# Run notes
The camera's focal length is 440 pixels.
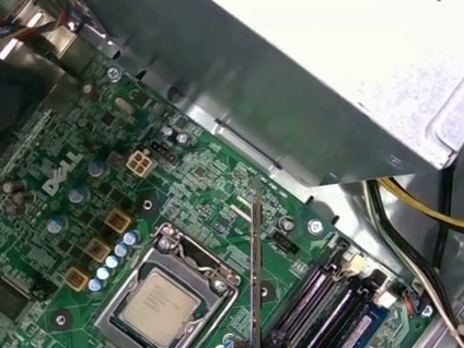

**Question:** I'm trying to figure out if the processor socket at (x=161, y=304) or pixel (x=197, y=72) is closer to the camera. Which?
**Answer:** Pixel (x=197, y=72), by the look of it.

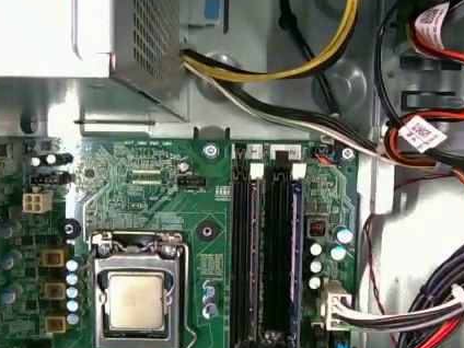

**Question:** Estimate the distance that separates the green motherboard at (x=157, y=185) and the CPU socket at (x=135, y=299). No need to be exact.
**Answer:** I'd say 6 cm.

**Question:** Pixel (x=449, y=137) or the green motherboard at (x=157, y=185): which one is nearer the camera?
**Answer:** Looks like pixel (x=449, y=137).

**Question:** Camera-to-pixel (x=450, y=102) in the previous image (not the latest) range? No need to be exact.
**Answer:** About 9 cm.

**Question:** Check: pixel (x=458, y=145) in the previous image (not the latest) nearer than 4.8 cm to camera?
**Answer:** No

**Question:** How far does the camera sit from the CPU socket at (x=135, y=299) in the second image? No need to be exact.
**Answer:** Roughly 23 cm.

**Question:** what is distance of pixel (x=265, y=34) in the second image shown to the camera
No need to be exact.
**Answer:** Approximately 24 cm.

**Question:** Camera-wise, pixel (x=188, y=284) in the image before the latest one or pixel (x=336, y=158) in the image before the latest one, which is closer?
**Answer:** Pixel (x=336, y=158) in the image before the latest one is nearer the lens.

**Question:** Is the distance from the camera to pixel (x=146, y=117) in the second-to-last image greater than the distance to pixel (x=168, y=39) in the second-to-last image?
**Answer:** Yes

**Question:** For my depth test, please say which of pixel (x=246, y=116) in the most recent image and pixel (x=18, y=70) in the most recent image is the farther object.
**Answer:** It's pixel (x=246, y=116) in the most recent image.

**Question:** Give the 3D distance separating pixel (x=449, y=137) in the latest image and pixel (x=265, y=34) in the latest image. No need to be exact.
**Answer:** About 12 cm apart.

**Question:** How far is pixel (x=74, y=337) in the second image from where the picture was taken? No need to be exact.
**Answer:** Roughly 24 cm from the viewpoint.

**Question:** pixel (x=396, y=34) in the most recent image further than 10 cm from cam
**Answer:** Yes

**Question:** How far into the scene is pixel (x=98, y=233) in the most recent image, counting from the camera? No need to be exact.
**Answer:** That's 23 cm.

